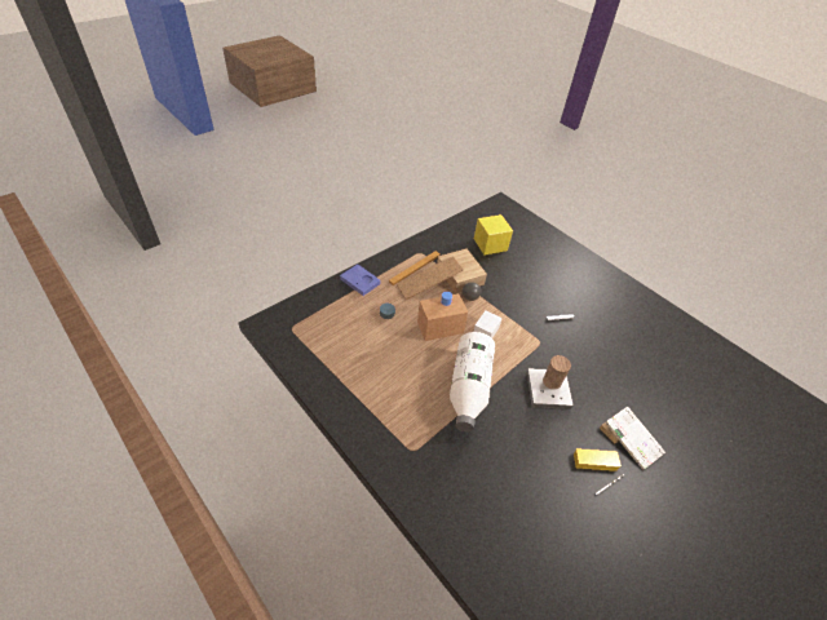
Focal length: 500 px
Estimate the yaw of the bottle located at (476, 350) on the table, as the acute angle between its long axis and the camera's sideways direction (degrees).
79
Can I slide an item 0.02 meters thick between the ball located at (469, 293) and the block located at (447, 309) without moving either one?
yep
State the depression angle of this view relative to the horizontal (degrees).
47
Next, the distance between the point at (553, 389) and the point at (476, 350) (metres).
0.16
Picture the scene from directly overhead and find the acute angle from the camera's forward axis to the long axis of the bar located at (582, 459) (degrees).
88
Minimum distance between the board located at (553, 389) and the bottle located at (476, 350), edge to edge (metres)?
0.07
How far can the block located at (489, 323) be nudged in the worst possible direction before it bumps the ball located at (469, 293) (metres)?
0.04
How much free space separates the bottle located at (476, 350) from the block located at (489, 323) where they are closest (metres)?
0.04
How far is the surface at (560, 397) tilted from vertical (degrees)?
89
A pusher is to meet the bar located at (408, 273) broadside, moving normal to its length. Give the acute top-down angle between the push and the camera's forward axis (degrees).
45
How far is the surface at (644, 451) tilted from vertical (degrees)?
79
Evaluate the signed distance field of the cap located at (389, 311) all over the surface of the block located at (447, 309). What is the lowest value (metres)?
0.05
